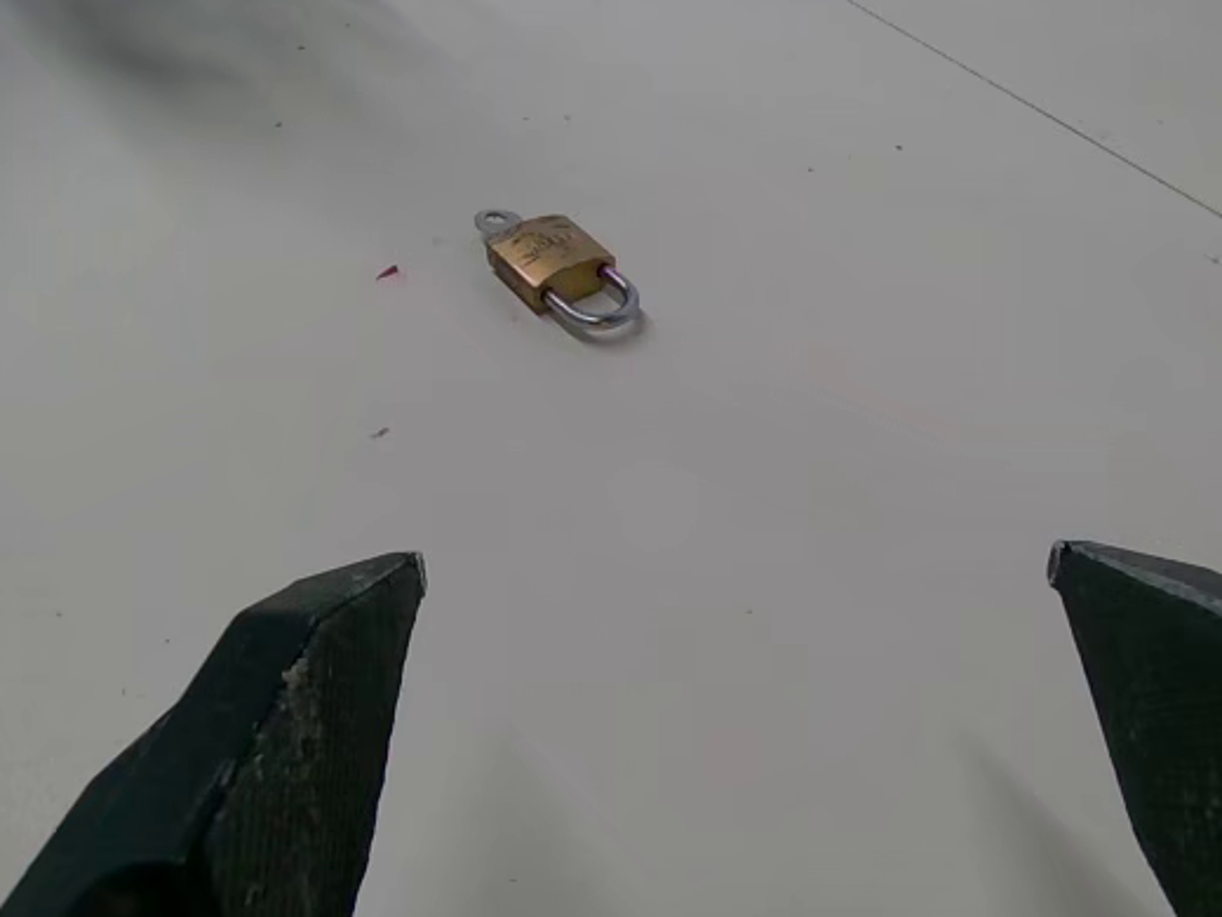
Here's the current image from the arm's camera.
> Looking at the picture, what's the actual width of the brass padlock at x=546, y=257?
2.2 cm
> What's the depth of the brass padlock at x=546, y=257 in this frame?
20.9 cm
